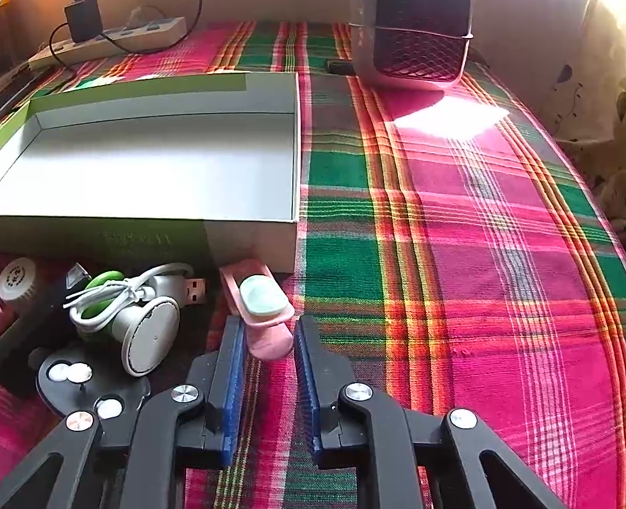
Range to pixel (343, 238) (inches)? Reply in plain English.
Pixel (343, 238) is at a depth of 7.0 inches.
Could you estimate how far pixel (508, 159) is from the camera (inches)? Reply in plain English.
From the lens, pixel (508, 159) is about 9.7 inches away.
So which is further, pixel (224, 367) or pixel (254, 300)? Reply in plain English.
Given pixel (224, 367) and pixel (254, 300), the farther one from the lens is pixel (254, 300).
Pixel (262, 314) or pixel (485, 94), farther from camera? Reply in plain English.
In terms of distance to the camera, between pixel (262, 314) and pixel (485, 94) the larger belongs to pixel (485, 94).
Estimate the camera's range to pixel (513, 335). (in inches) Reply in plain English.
The depth of pixel (513, 335) is 5.9 inches.
